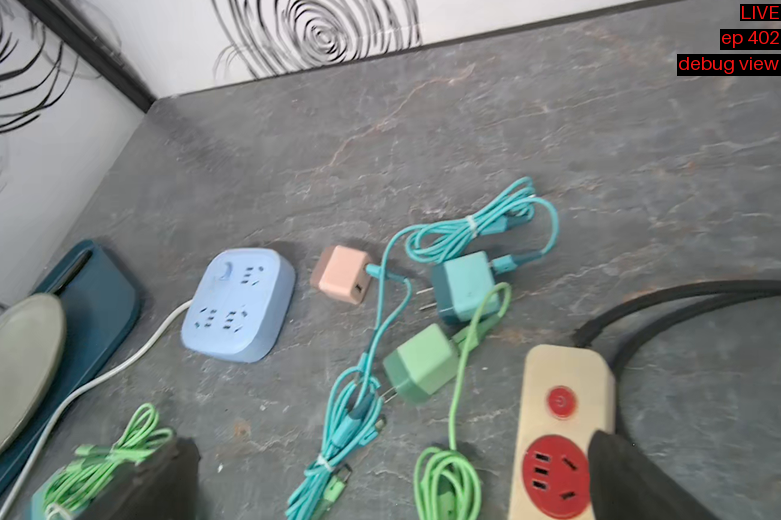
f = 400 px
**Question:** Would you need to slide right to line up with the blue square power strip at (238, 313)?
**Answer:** No.

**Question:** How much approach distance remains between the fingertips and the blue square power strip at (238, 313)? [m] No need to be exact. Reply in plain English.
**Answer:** The fingertips would come level with the blue square power strip at (238, 313) after a forward move of 0.23 metres.

